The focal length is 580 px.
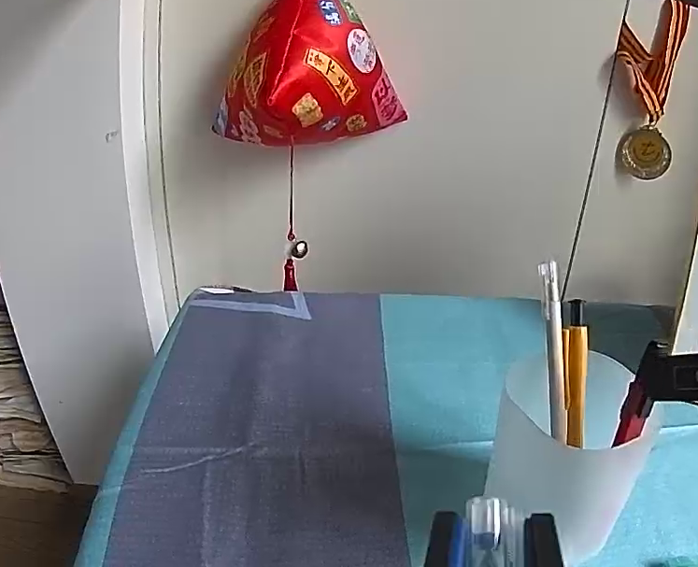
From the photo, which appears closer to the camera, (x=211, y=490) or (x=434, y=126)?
(x=211, y=490)

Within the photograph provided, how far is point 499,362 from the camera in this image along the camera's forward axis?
16.37 inches

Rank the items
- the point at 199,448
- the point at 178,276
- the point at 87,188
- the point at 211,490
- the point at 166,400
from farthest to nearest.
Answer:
the point at 178,276 > the point at 87,188 > the point at 166,400 > the point at 199,448 > the point at 211,490

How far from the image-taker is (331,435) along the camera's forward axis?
350 millimetres

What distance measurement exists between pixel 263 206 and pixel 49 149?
0.282 m

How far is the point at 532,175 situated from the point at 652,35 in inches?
9.00

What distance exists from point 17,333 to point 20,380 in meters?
0.178

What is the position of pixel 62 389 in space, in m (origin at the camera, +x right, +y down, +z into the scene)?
(-0.440, 0.134, 0.778)

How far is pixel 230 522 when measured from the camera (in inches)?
11.39

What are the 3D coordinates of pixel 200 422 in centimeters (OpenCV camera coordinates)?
(-10.0, 8.5, 35.9)

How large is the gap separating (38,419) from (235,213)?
21.58 inches

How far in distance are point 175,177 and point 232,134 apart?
0.116m

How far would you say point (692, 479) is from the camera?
0.990 ft

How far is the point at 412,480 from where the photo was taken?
315 mm

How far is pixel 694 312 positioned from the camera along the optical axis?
0.368m

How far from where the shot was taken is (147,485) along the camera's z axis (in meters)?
0.311

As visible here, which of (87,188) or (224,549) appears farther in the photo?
(87,188)

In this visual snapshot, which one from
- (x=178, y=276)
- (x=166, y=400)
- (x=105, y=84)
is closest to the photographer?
(x=166, y=400)

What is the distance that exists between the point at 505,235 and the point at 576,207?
0.096 meters

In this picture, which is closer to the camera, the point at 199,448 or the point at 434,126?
the point at 199,448

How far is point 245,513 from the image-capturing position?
0.969ft

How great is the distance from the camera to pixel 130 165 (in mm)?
631

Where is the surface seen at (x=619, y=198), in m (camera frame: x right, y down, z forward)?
(0.330, -0.116, 0.657)
